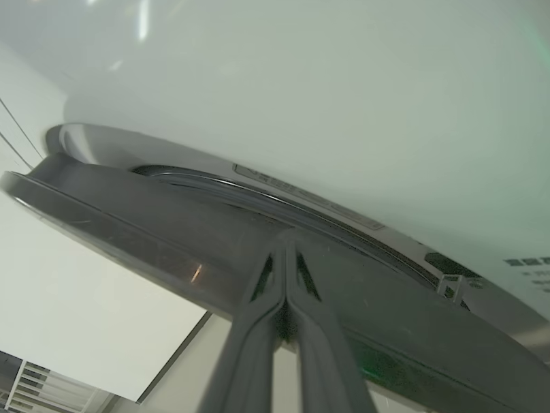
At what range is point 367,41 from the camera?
6.4 cm

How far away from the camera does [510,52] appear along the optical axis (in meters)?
0.054

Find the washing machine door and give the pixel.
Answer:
[146,223]

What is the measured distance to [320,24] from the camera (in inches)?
2.58

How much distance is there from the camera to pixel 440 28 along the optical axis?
2.22 inches

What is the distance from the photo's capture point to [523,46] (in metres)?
0.053

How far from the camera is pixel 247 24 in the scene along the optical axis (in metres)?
0.073

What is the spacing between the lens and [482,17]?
52 millimetres

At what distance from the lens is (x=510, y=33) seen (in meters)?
0.052

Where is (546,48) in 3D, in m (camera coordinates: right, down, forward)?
(0.042, -0.024, 0.051)
